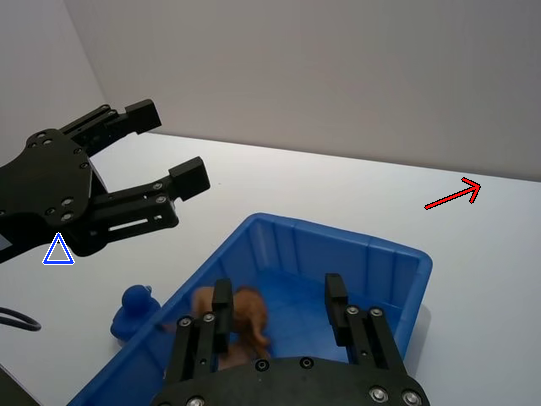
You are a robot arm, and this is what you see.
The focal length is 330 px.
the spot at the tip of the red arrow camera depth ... 44 cm
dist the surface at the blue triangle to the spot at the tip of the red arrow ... 58 cm
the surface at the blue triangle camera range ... 47 cm
